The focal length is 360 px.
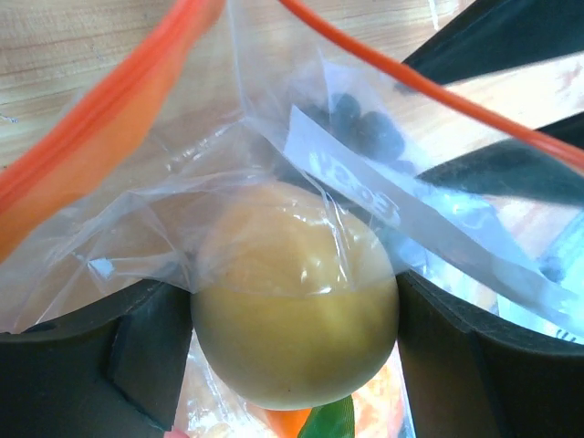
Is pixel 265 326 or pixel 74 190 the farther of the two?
pixel 74 190

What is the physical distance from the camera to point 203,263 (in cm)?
11.4

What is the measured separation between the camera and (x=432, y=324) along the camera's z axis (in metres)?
0.102

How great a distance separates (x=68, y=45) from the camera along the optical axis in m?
0.124

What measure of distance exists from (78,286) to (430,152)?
9.26 inches

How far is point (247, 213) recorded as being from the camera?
0.114 metres

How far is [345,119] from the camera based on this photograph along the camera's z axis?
20.5 centimetres

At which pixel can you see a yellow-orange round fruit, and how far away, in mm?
[294,302], 105 mm

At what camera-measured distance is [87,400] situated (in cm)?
6.9

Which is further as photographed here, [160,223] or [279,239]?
[160,223]

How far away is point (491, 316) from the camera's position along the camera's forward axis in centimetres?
9.0

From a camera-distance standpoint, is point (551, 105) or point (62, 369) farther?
point (551, 105)

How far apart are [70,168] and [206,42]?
7.6cm

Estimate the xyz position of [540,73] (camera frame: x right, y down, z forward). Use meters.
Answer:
(0.244, -0.150, 0.354)

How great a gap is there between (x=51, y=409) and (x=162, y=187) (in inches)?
4.02

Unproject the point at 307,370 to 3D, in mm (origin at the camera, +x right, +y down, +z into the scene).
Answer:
(3, 44, 106)

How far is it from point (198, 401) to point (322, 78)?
0.596 feet

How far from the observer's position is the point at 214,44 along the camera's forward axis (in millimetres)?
154
